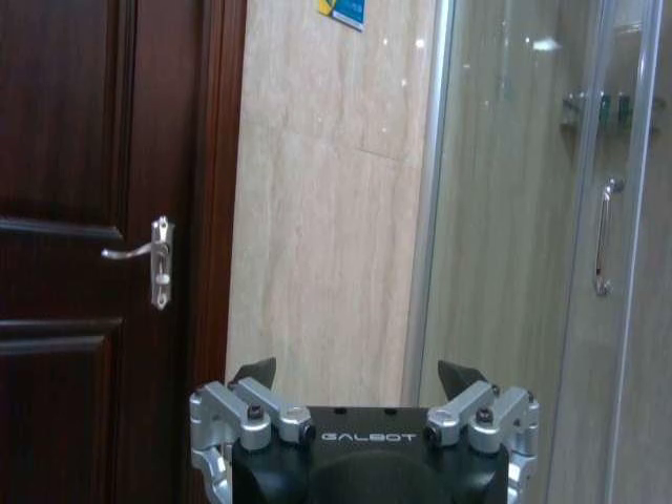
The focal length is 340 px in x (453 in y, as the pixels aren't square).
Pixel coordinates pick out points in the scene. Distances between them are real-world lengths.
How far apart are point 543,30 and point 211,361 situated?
84.2cm

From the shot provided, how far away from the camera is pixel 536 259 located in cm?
67.7

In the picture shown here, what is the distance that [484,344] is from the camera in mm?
759

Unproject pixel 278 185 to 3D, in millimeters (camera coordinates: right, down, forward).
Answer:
(-137, -112, 733)

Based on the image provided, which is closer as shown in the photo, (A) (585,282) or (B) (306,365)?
(A) (585,282)

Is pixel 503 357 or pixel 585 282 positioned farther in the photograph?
pixel 503 357

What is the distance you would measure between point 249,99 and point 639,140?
70.1 cm

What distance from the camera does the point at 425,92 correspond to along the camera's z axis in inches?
35.90

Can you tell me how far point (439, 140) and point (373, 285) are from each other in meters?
0.338

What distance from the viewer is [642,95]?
558 mm

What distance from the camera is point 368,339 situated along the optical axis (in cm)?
86.4

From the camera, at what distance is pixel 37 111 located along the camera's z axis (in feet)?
2.006

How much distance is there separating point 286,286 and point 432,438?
65.0 centimetres

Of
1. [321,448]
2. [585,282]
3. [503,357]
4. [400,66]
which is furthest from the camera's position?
[400,66]

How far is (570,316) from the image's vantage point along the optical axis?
2.020ft

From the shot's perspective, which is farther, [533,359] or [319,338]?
[319,338]

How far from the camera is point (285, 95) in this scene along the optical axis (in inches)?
28.76

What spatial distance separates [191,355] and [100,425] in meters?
0.227

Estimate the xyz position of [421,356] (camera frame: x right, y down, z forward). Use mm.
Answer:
(209, 201, 898)

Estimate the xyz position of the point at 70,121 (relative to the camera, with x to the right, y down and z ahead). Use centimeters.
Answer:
(-51.1, -18.8, 63.4)

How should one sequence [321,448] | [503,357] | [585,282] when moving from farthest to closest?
[503,357] > [585,282] > [321,448]

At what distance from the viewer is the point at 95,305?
2.209 feet
